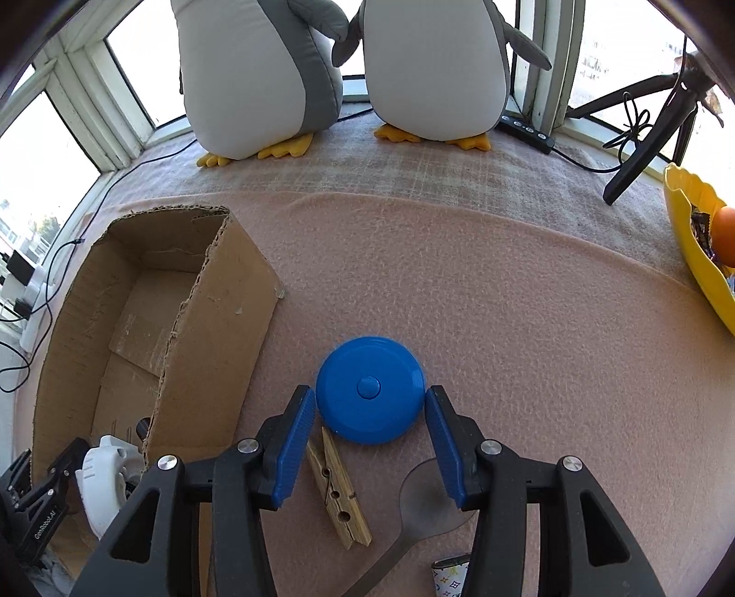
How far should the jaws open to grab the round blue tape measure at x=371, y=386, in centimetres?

4.6 centimetres.

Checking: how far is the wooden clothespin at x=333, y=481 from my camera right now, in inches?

4.3 inches.

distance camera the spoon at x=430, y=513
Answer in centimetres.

10.2 centimetres.

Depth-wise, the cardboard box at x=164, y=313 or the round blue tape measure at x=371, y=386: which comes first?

The round blue tape measure.

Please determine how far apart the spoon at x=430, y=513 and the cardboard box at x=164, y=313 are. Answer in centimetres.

20.4 centimetres.

